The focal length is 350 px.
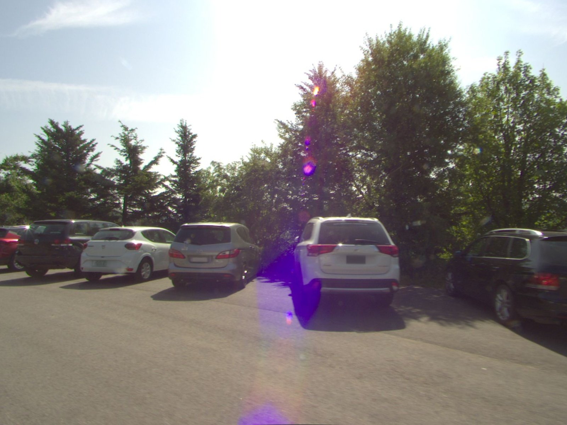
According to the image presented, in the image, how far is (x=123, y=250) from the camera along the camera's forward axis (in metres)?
9.28

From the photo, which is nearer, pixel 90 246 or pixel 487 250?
pixel 487 250

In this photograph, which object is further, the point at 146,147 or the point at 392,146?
the point at 146,147

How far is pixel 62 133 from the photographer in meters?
21.5

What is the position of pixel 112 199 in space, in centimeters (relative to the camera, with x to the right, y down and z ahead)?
(-1092, -76, 2262)

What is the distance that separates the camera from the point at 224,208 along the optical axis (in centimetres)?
1593

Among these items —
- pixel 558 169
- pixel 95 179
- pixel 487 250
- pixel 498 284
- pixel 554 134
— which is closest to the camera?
pixel 498 284

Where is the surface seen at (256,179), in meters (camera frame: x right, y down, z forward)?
(-1.12, -1.33, 14.71)

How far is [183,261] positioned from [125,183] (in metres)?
18.4

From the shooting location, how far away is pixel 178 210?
83.7 ft

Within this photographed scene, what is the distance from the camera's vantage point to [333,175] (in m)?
15.0

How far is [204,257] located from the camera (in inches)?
314

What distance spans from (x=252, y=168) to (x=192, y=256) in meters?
7.43

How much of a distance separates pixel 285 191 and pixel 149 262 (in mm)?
8338

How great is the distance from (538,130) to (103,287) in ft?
50.5

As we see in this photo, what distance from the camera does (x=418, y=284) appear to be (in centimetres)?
978

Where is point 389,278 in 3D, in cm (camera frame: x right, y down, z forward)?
(181, 108, 581)

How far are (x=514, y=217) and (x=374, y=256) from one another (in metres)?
10.7

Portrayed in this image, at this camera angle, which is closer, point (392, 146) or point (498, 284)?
point (498, 284)

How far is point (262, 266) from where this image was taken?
1152 cm

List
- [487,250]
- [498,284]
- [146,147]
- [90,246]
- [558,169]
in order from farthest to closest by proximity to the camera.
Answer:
[146,147]
[558,169]
[90,246]
[487,250]
[498,284]

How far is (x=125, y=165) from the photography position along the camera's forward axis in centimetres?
2287

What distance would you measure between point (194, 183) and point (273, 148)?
11.3 meters
